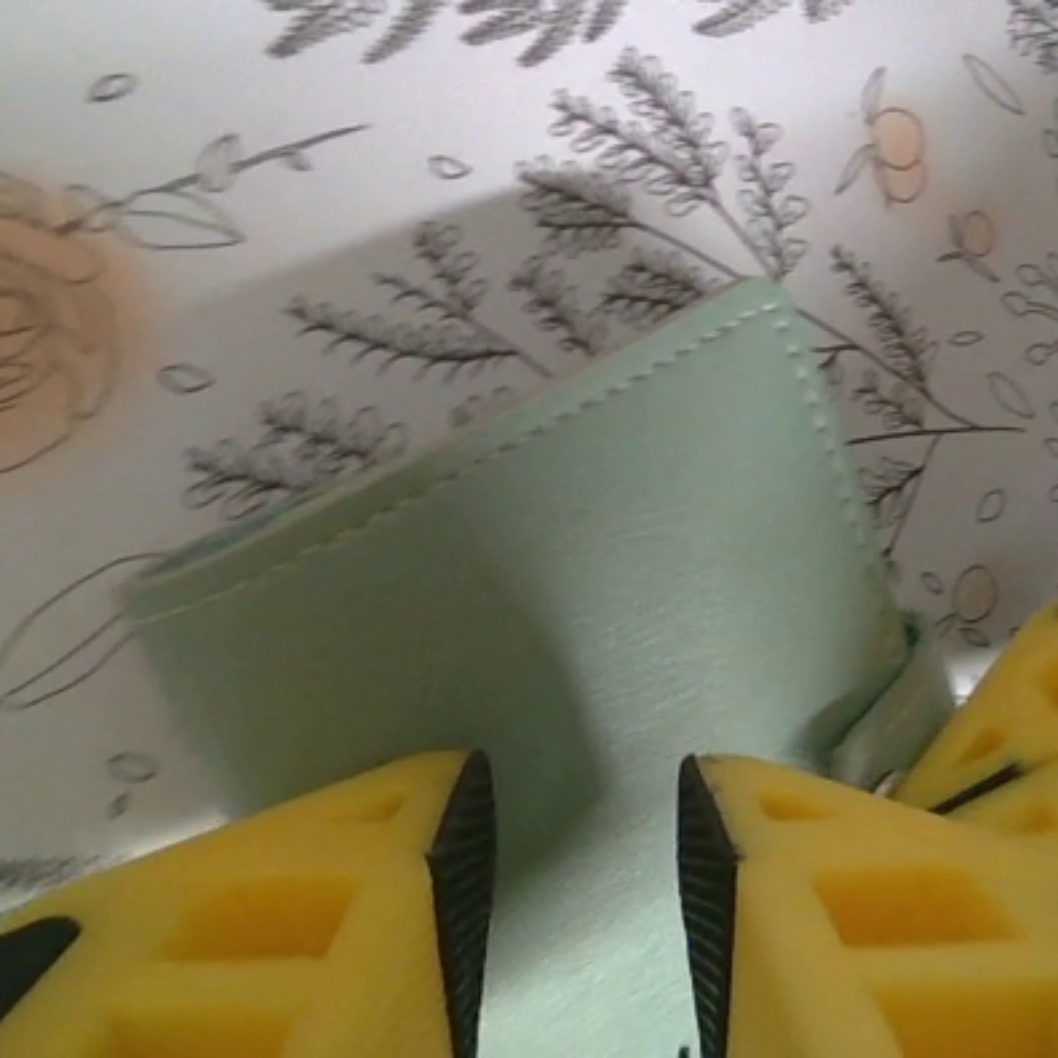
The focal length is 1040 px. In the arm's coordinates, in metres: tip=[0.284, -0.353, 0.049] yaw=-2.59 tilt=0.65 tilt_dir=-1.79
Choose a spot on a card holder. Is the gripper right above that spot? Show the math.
Card holder: at (562, 581)
Spot straight below the gripper: (553, 774)
Offset right in the picture ≈ 0.000 m
Offset up in the picture ≈ 0.020 m
Picture right, in the arm's axes = (cos(yaw), sin(yaw)) = (cos(-2.59), sin(-2.59)) = (-0.852, -0.524)
Picture up, in the arm's axes = (-sin(yaw), cos(yaw)) = (0.524, -0.852)
Move = offset right · picture right + offset up · picture up = 0.000 · (-0.852, -0.524) + 0.020 · (0.524, -0.852) = (0.010, -0.017) m
Goal = tip + move = (0.284, -0.353) + (0.010, -0.017) = (0.294, -0.370) m
Length of the move = √(0.010² + (-0.017)²) = 0.01972 m
Lined up (within 0.02 m)? 0.01972 < 0.02, so yes
